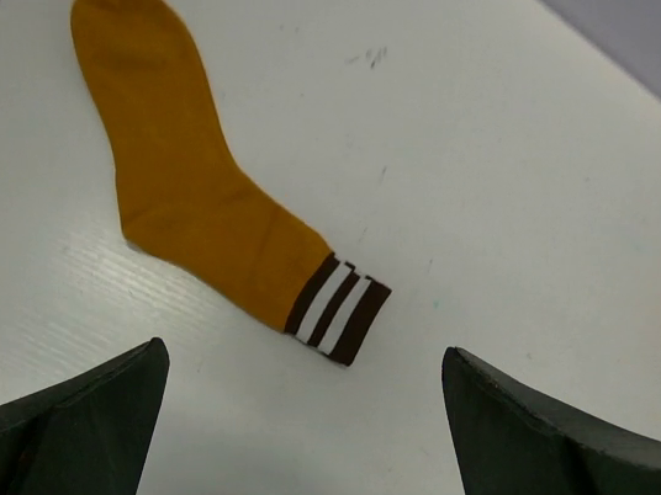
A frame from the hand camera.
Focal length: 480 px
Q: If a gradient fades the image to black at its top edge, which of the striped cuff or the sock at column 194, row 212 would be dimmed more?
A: The sock
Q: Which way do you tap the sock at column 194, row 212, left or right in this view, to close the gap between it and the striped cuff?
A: Right
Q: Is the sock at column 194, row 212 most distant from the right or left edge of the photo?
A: Right
